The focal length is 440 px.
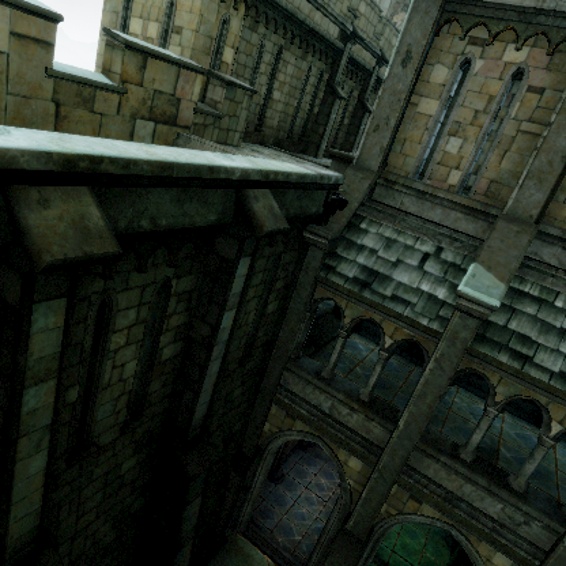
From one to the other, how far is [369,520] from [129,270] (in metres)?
8.13

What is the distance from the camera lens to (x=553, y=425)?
8.21 metres

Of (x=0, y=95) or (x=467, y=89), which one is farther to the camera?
(x=467, y=89)

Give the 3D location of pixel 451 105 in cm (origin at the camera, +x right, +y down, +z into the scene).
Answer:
(443, -474, 1203)

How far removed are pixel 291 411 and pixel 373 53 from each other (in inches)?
611

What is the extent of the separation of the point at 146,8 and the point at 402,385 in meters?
12.5

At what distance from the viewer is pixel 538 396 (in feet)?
27.0

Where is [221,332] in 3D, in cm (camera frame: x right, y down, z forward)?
(-101, 79, 690)

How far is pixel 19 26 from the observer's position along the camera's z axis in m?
6.09

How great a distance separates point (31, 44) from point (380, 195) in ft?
23.7

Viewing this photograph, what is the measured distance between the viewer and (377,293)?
910cm

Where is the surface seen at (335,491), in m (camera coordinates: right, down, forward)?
(1.78, 7.37, 15.56)

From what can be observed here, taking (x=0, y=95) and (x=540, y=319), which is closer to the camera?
(x=0, y=95)

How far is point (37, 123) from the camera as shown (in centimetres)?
689

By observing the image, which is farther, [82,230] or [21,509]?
[21,509]

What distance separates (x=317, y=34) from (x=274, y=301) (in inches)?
403

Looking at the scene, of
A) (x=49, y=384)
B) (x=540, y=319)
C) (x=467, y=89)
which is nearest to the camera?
(x=49, y=384)

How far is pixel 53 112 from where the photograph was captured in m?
7.05

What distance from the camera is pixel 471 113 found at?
29.3ft

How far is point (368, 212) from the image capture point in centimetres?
995

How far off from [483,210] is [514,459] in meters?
6.62

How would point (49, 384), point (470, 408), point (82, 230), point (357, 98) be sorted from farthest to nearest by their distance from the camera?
point (357, 98) > point (470, 408) > point (49, 384) > point (82, 230)

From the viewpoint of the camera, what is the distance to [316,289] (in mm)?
9983
